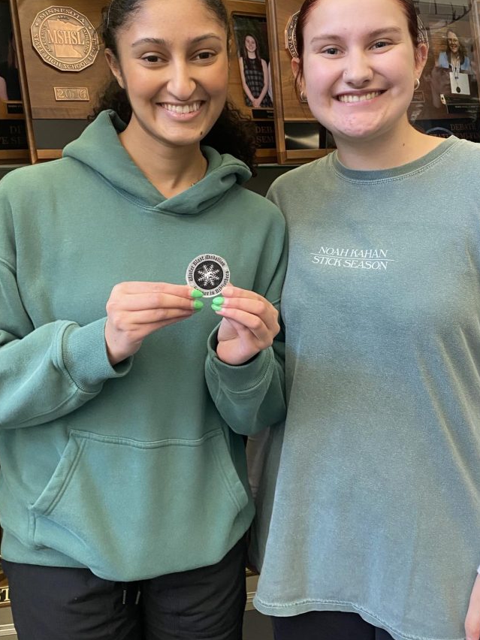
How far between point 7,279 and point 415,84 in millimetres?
785

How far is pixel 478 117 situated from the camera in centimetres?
161

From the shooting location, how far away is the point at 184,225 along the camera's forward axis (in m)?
1.10

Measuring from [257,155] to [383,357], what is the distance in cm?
79

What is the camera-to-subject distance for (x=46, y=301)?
1.06 meters

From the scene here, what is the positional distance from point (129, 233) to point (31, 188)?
188mm

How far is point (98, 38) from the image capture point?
1.45 m

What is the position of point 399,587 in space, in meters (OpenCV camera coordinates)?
(0.27, 0.45, 1.06)

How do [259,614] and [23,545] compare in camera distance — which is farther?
[259,614]

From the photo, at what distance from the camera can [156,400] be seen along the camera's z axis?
1.09 m

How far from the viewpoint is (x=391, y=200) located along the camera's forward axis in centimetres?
104

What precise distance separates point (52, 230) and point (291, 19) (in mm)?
917

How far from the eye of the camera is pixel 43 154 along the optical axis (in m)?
1.44

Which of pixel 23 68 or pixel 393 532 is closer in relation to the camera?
pixel 393 532

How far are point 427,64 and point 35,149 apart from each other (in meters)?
1.05

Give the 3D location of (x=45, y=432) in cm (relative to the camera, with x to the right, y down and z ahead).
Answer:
(-34, 20, 109)

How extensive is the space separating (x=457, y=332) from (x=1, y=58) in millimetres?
1216

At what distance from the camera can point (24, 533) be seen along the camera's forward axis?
1.10m

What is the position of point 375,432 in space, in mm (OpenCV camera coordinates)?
(235, 192, 1047)

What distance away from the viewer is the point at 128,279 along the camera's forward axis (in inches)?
41.9

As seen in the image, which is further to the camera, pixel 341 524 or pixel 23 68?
pixel 23 68
